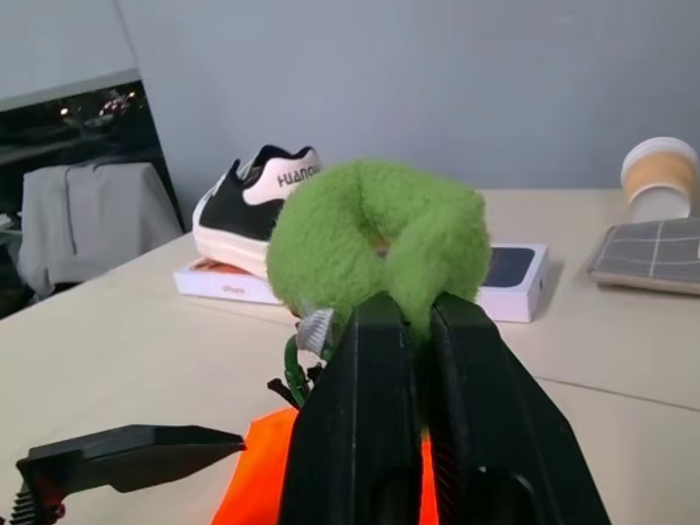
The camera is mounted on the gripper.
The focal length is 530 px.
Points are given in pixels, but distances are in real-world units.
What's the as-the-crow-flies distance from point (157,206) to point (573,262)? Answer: About 93.5cm, straight-line.
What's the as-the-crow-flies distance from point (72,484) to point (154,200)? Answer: About 104.7cm, straight-line.
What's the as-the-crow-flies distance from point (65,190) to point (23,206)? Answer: About 23.3cm, straight-line.
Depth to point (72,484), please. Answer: Looks like 19.1cm.
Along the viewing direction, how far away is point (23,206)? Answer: Maybe 133.2cm.
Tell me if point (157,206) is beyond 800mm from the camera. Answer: Yes.
